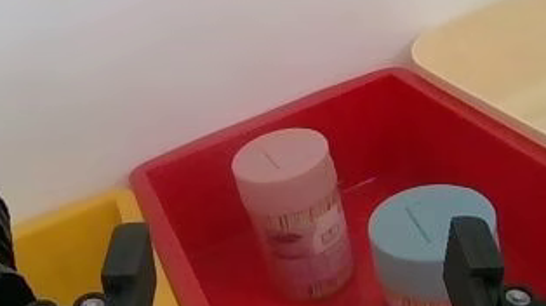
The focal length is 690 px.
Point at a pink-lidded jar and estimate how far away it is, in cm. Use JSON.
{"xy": [284, 169], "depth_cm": 34.5}
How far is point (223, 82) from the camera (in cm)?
41.4
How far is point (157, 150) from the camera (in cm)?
41.7
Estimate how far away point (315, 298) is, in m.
0.385
